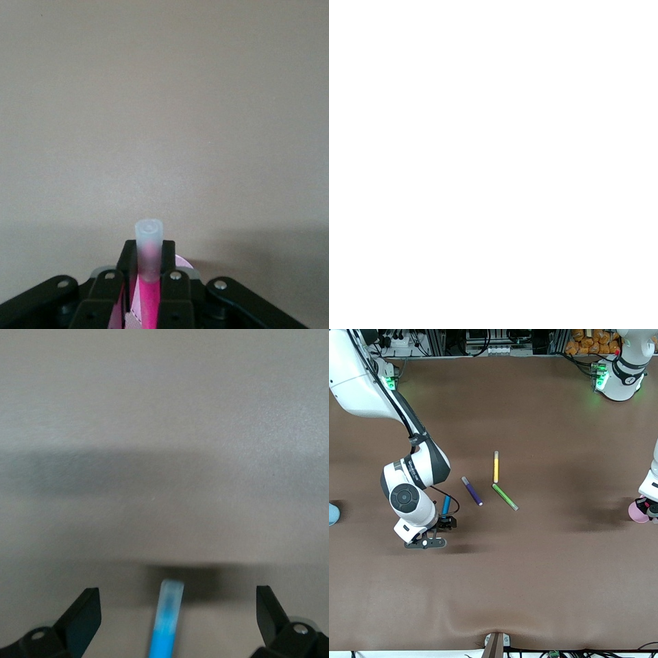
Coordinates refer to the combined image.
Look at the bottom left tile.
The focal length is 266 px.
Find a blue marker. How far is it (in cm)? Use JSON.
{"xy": [164, 624], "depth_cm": 17.6}
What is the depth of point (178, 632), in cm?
18.5
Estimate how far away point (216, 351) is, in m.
0.159
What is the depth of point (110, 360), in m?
0.160
